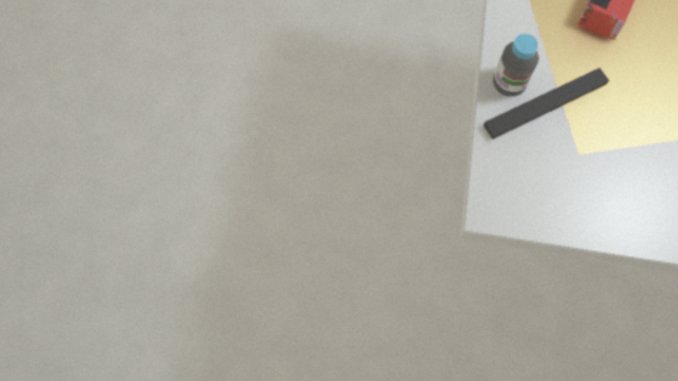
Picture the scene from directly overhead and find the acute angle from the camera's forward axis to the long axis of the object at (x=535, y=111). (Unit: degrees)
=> 62
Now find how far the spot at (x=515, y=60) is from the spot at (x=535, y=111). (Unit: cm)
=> 8
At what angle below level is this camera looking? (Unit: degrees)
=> 69
